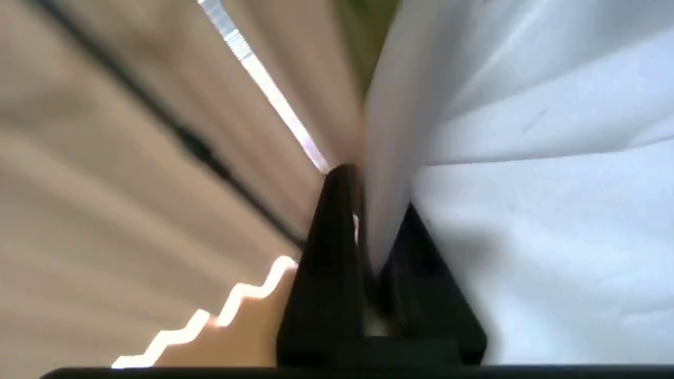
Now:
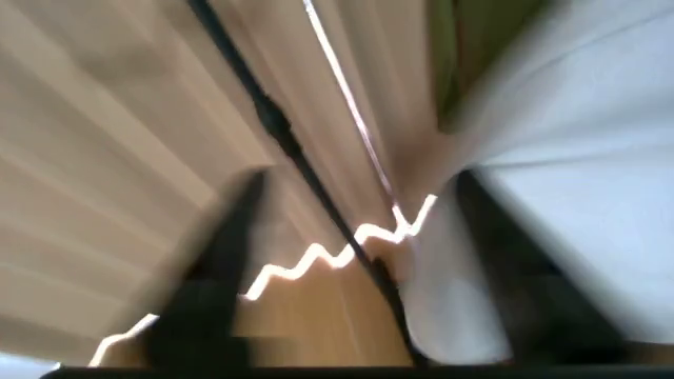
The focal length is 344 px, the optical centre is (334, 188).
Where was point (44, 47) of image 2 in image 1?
out of view
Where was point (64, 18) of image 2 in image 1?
out of view
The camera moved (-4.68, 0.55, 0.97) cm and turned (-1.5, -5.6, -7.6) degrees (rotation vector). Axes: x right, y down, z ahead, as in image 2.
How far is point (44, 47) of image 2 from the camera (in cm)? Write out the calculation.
In image 1: out of view, so can't triangulate
Estimated depth ≈ 48.8 cm
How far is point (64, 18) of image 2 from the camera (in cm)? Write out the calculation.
In image 1: out of view, so can't triangulate
Estimated depth ≈ 47.2 cm
